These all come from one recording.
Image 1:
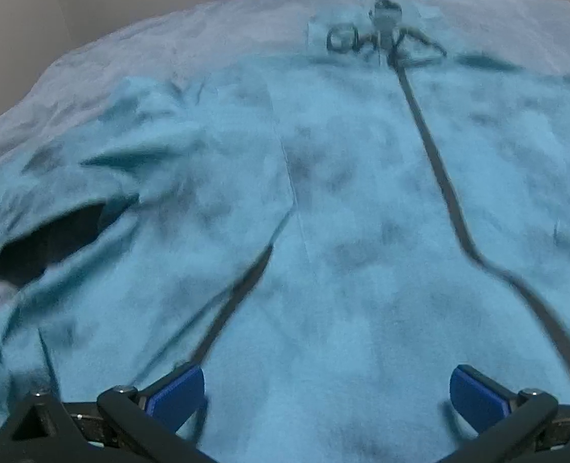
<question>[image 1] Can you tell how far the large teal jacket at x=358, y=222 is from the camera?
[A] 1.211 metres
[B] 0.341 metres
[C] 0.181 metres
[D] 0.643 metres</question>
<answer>[B] 0.341 metres</answer>
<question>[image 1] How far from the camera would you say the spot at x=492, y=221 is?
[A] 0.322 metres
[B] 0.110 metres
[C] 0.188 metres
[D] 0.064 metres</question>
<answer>[A] 0.322 metres</answer>
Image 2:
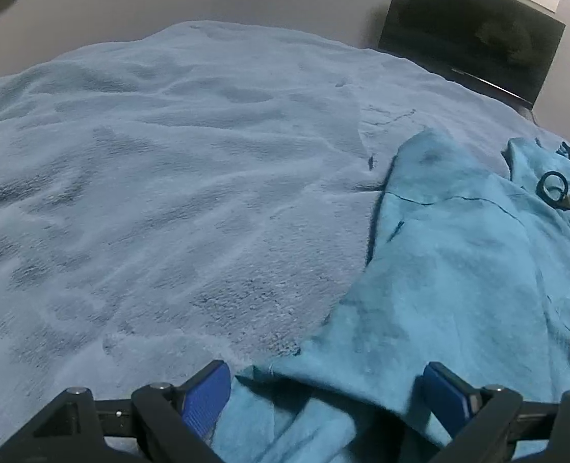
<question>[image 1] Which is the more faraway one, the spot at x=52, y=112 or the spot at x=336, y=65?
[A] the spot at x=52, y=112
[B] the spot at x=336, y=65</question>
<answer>[A] the spot at x=52, y=112</answer>
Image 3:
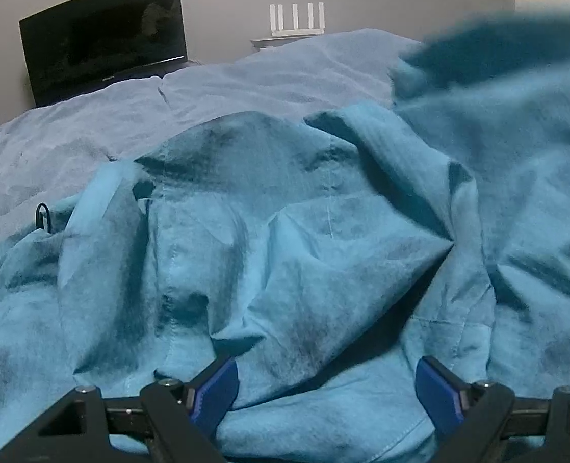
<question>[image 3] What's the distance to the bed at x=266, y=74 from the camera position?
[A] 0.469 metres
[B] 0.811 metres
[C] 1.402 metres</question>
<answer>[B] 0.811 metres</answer>
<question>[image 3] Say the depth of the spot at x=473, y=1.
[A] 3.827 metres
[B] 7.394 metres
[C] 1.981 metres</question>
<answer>[C] 1.981 metres</answer>
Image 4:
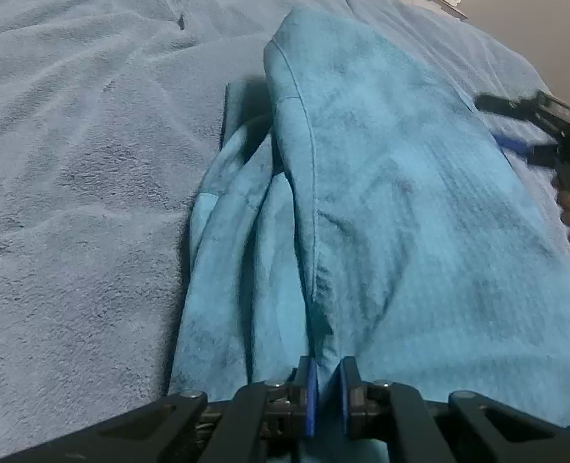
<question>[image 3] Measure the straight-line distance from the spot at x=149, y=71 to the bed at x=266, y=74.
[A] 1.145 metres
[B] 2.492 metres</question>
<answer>[A] 1.145 metres</answer>
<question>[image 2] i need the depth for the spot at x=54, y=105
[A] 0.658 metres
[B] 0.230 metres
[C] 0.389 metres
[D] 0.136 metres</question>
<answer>[C] 0.389 metres</answer>
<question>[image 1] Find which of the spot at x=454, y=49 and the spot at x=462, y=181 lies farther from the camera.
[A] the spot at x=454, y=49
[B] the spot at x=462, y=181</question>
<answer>[A] the spot at x=454, y=49</answer>
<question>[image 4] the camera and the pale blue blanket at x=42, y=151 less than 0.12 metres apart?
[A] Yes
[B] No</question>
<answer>[B] No</answer>
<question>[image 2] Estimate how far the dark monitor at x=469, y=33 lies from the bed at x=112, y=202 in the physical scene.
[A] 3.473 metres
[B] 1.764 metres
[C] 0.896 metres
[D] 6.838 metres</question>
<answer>[B] 1.764 metres</answer>
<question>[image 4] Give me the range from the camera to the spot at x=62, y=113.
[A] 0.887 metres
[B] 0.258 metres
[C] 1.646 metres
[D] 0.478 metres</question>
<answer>[B] 0.258 metres</answer>
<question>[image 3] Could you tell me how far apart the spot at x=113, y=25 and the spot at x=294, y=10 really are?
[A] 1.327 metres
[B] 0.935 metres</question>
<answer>[B] 0.935 metres</answer>
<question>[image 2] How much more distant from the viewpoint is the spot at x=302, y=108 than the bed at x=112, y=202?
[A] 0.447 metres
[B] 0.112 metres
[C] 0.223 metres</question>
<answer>[C] 0.223 metres</answer>
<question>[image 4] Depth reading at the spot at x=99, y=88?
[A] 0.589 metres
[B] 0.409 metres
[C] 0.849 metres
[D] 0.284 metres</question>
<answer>[D] 0.284 metres</answer>
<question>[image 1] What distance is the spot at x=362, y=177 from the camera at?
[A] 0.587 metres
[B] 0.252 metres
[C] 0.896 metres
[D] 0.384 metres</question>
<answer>[D] 0.384 metres</answer>
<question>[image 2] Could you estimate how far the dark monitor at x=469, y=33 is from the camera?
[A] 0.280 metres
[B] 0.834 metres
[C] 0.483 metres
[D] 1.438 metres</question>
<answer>[D] 1.438 metres</answer>
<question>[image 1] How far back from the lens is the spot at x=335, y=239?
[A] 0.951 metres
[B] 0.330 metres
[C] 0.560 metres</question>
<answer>[B] 0.330 metres</answer>
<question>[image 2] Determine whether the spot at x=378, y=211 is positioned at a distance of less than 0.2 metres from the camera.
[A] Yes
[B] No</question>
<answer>[B] No</answer>
